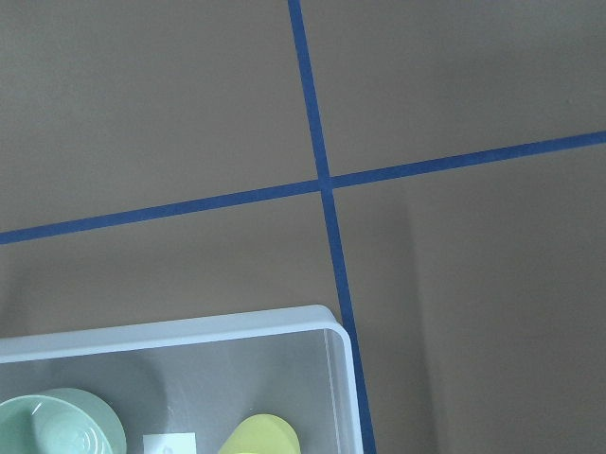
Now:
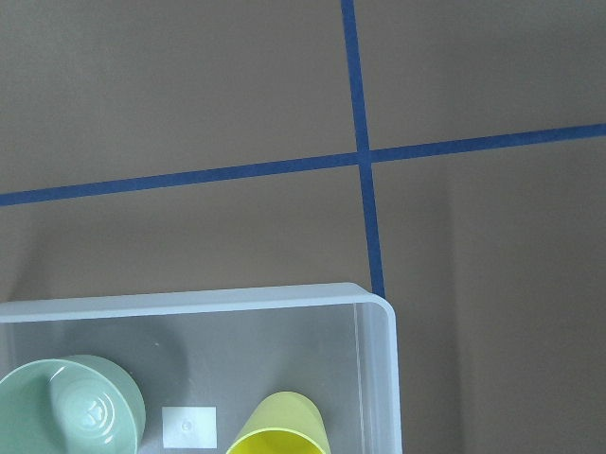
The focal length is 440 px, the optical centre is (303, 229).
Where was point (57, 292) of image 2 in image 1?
[36, 329]
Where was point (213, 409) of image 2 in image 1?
[192, 434]
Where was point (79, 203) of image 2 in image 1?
[54, 242]
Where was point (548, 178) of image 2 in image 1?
[503, 194]
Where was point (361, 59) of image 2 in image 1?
[317, 90]
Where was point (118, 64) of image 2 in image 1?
[86, 107]
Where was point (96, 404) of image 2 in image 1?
[78, 435]
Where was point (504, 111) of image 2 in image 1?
[456, 132]
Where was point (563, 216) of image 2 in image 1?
[520, 230]
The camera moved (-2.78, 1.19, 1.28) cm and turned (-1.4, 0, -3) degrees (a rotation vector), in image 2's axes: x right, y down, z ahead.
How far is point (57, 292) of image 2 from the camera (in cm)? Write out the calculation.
Match in image 1: (36, 329)
Lens distortion: small
Corrected for the turn = (36, 329) rotated by (1.4, 0, 3) degrees = (33, 304)
Disparity in x = 33 - 57 = -24 px
Pixels from centre = 33 - 303 = -270 px
Depth = (focal length * move right - pixels from centre * move ahead) / disparity = (440 * (-2.78) - (-270) * 1.28) / (-24) = (-1223.2 - (-345.6)) / (-24) = -877.6 / (-24) = 36.6 cm
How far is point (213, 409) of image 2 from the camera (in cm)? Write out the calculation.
Match in image 1: (192, 434)
Lens distortion: small
Corrected for the turn = (192, 434) rotated by (1.4, 0, 3) degrees = (183, 415)
Disparity in x = 183 - 213 = -30 px
Pixels from centre = 183 - 303 = -120 px
Depth = (focal length * move right - pixels from centre * move ahead) / disparity = (440 * (-2.78) - (-120) * 1.28) / (-30) = (-1223.2 - (-153.6)) / (-30) = -1069.6 / (-30) = 35.7 cm
